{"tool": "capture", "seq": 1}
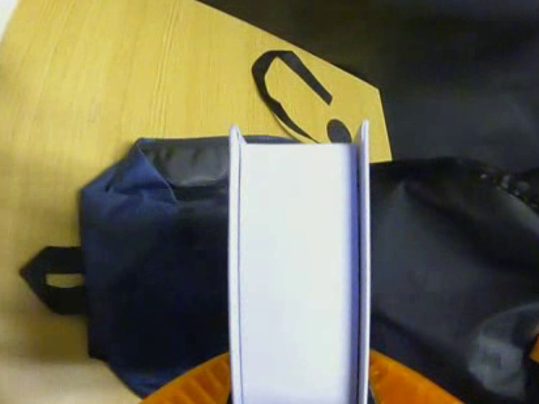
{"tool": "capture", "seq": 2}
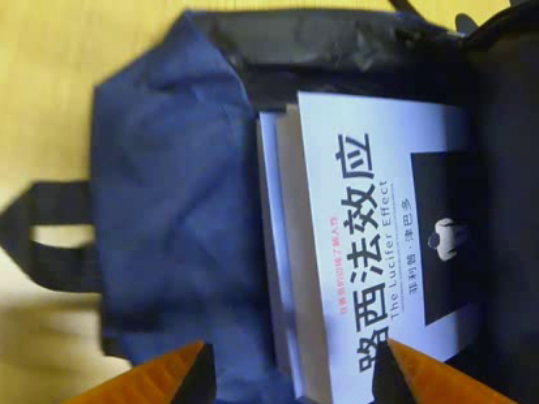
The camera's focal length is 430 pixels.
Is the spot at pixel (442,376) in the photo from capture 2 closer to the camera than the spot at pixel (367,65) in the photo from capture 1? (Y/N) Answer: Y
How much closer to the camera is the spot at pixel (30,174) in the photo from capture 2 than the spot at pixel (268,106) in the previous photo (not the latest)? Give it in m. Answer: 0.332 m
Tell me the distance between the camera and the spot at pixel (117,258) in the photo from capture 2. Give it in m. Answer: Approximately 0.194 m
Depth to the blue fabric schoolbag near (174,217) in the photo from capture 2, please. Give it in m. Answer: Approximately 0.200 m
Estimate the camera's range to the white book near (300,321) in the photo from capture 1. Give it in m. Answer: Approximately 0.109 m
